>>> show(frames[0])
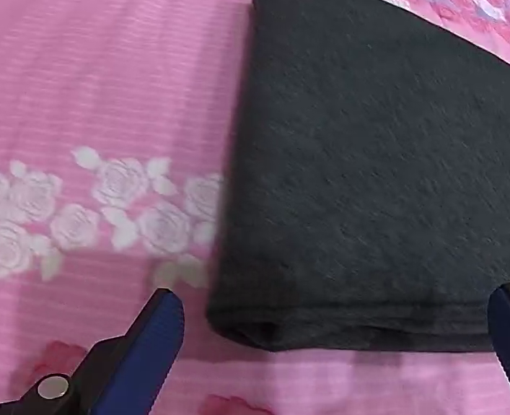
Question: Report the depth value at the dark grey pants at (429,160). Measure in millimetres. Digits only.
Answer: 187

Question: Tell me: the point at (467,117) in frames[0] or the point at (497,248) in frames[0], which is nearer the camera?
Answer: point at (497,248) in frames[0]

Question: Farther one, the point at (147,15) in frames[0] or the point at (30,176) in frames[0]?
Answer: point at (147,15) in frames[0]

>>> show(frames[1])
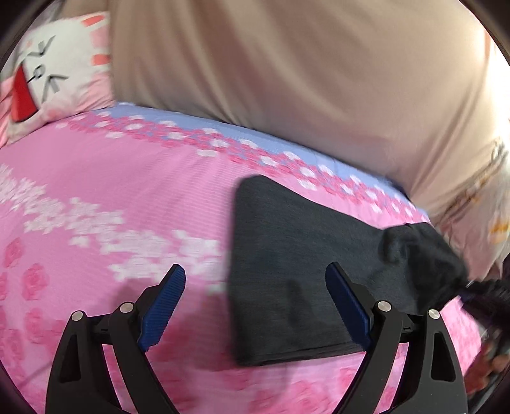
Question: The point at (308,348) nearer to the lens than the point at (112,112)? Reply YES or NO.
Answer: YES

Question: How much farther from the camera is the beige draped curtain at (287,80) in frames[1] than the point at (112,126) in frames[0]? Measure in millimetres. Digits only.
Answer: 139

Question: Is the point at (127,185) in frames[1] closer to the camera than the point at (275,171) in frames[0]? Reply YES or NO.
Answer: NO

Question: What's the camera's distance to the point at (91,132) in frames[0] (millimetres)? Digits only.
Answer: 194

